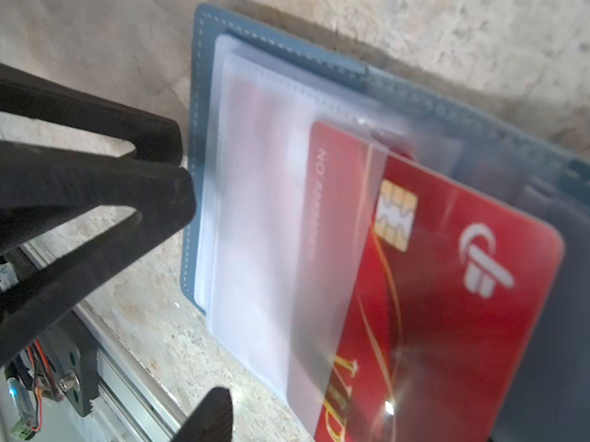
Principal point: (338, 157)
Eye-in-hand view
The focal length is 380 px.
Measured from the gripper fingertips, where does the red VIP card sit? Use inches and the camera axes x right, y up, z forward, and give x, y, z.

1.0, 1.5, -1.1

